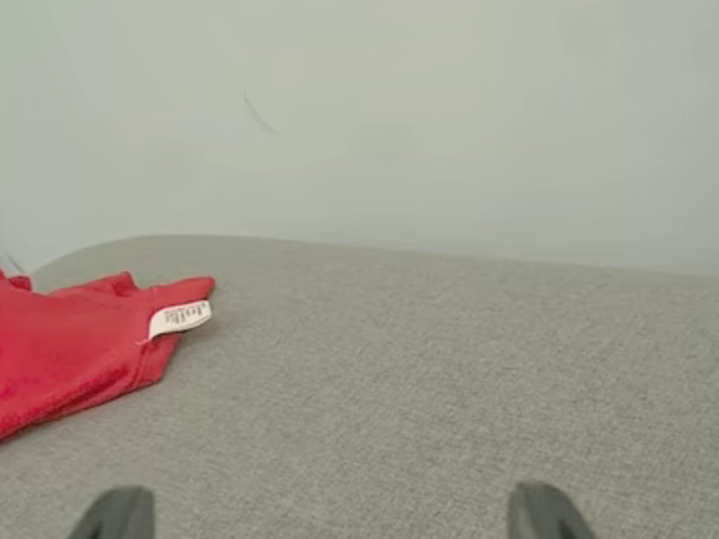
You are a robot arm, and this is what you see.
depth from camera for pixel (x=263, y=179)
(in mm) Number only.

716

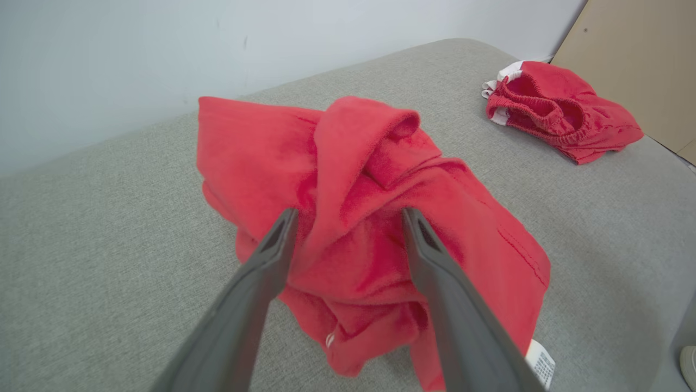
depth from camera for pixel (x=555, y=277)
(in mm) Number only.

203

